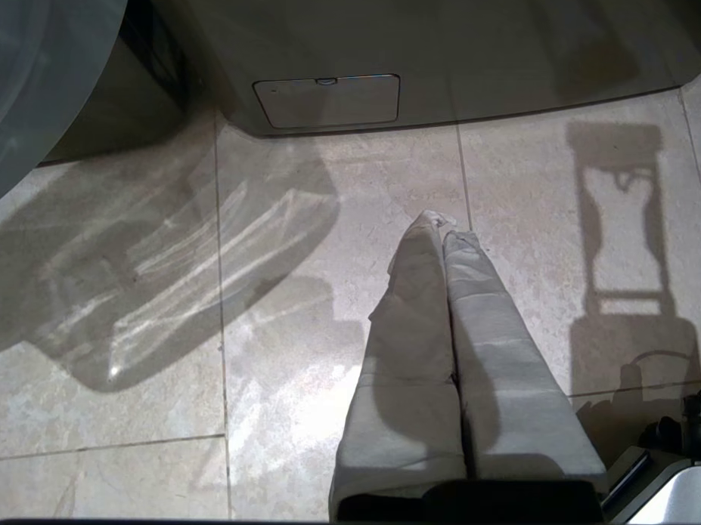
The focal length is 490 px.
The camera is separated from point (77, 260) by 66.8 centimeters.
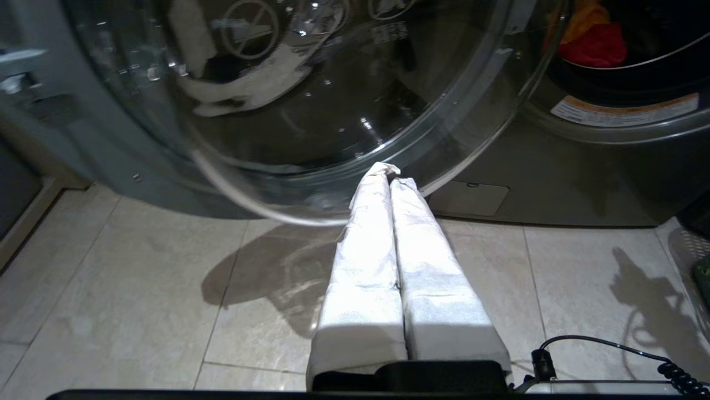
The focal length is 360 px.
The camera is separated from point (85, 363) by 66.4 centimeters.
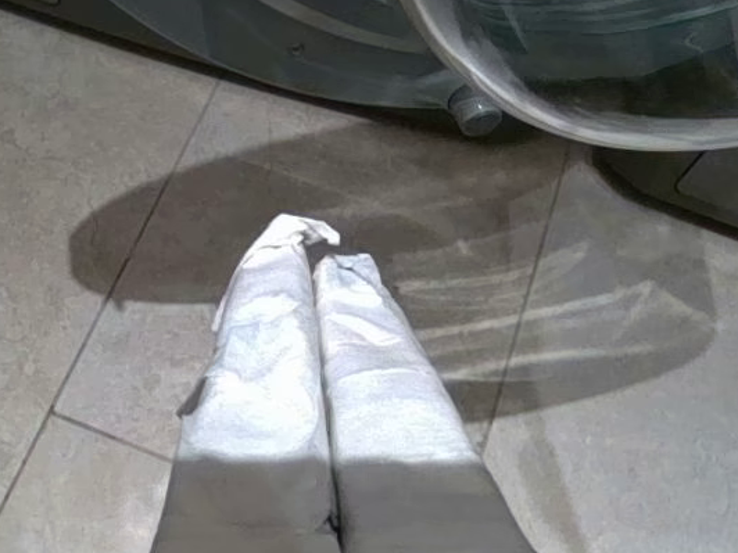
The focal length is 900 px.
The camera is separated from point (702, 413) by 79.2 centimeters.
